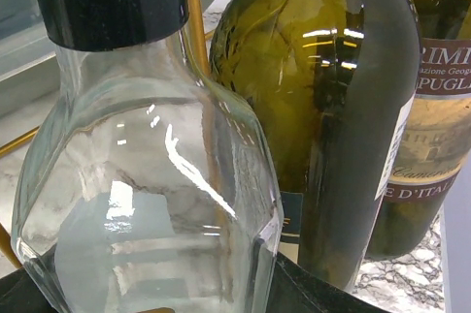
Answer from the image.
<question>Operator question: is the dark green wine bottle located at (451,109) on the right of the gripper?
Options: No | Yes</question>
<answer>Yes</answer>
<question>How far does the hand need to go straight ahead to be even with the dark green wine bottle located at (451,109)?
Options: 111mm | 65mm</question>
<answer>65mm</answer>
